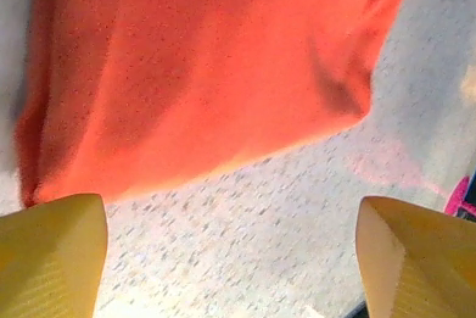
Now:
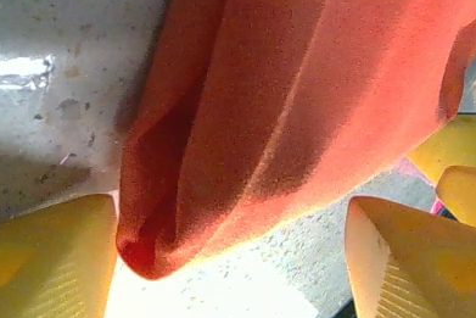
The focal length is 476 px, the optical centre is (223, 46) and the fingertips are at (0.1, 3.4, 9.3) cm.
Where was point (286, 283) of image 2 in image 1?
[248, 275]
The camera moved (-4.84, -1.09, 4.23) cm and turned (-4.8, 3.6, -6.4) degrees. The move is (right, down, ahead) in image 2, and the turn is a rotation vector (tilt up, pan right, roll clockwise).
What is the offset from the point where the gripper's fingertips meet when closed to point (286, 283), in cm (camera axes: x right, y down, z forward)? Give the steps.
Same point in image 1: (248, 275)
Lens distortion: small
Without the rotation = (248, 275) rotated by (4.8, -3.6, 6.4) degrees = (195, 227)
Parallax in x = 195 - 286 = -91 px
Pixels from centre = 195 - 223 = -28 px
Depth = (focal length * move right - pixels from centre * move ahead) / parallax = (476 * (-4.84) - (-28) * 4.23) / (-91) = (-2303.84 - (-118.44)) / (-91) = -2185.4 / (-91) = 24.0 cm
Right of the camera = (x - centre x) * depth / focal length = (286 - 223) * 24.0 / 476 = 3.2 cm
Down from the camera = (y - centre y) * depth / focal length = (283 - 46) * 24.0 / 476 = 11.9 cm
From the fingertips = (right, down, depth) - fingertips = (3.2, 11.9, 24.0) - (0.1, 3.4, 9.3) = (3.1, 8.5, 14.7) cm
Would closing now pinch that exact spot? no
